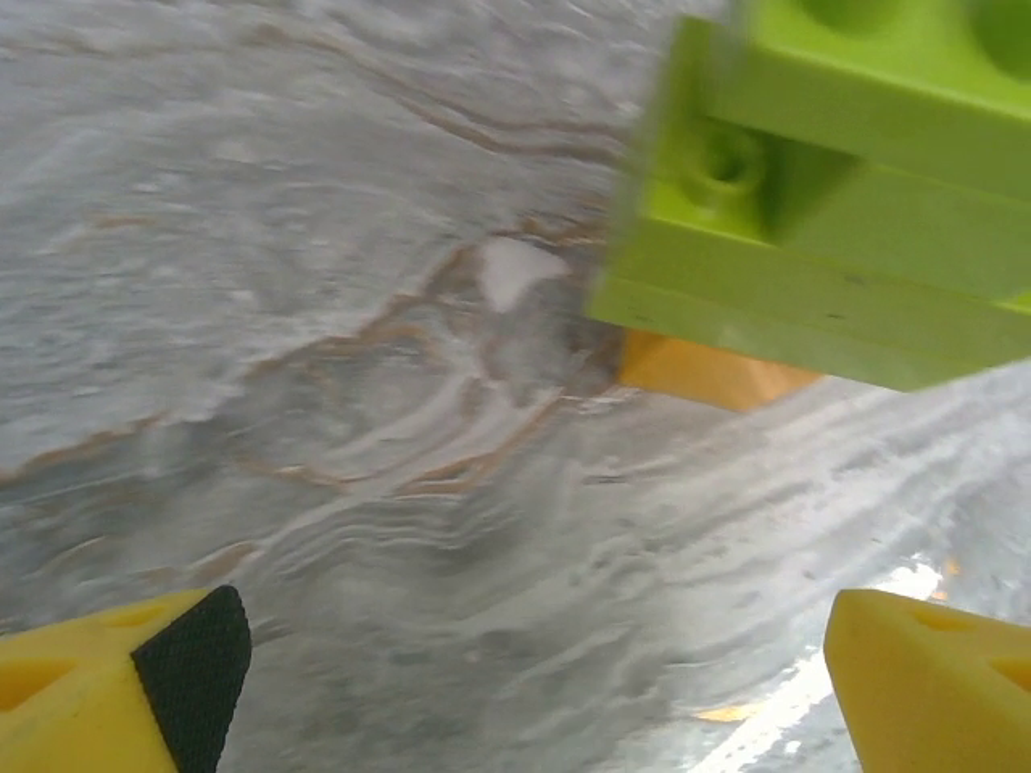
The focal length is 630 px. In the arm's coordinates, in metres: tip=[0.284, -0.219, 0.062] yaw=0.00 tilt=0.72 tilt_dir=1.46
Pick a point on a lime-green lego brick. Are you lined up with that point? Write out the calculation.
Lime-green lego brick: pixel (904, 84)
Spot straight below the gripper: (511, 605)
Offset right in the image: about 0.024 m
Offset up in the image: about 0.046 m
Image right, in the arm's axes = (cos(yaw), sin(yaw)) = (cos(0.00), sin(0.00)) = (1.000, 0.000)
Image up, in the arm's axes = (-sin(yaw), cos(yaw)) = (0.000, 1.000)
Move = offset right * image right + offset up * image up = 0.024 * (1.000, 0.000) + 0.046 * (0.000, 1.000) = (0.024, 0.046) m
New position = tip + move = (0.284, -0.219) + (0.024, 0.046) = (0.308, -0.173) m
Length of the move = sqrt(0.024^2 + 0.046^2) = 0.052 m
Lined up (within 0.02 m)? 0.052 >= 0.02, so no
